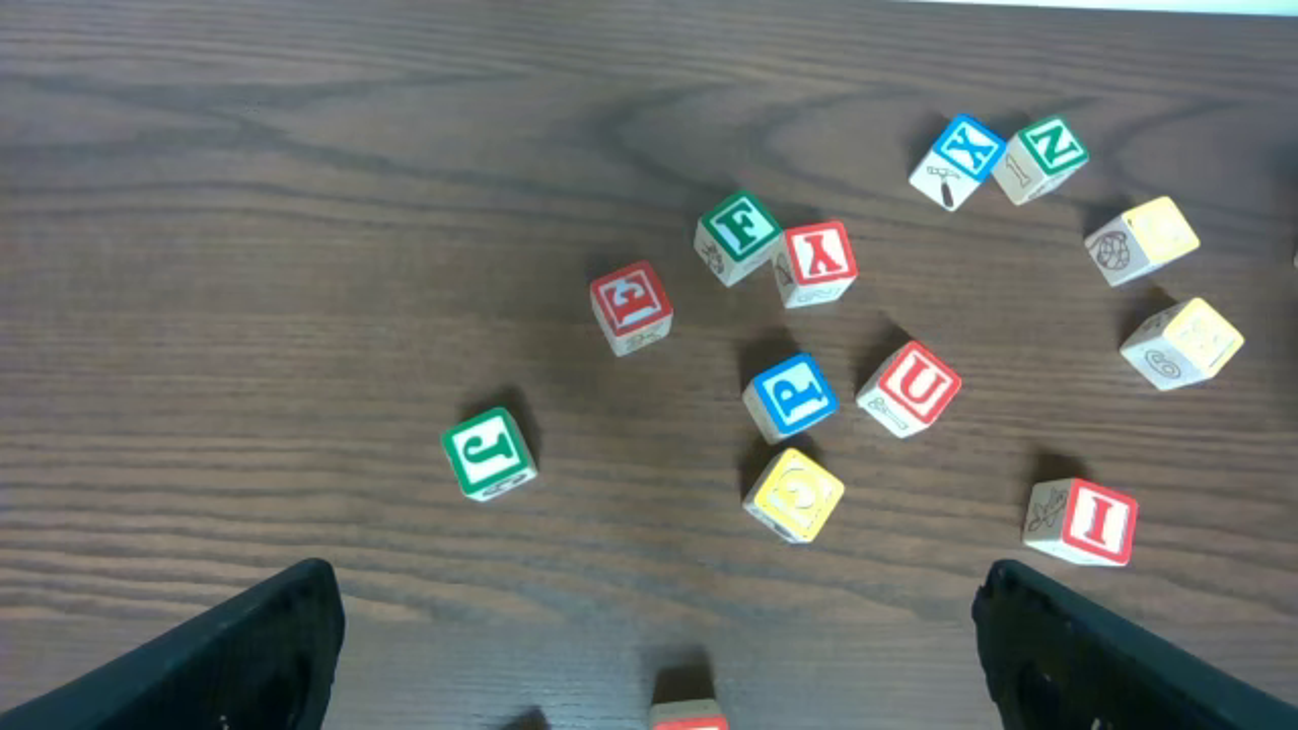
<question>To end up at the block at <1079, 526>, should the green-edged cube at <483, 445> be nudged left or right?</question>
<answer>right</answer>
<question>From what you can see, is the green-edged cube at <483, 445> too wide to fit between fingers opened to 50 millimeters? Write 1 for yes and 0 for no.</question>
<answer>0</answer>
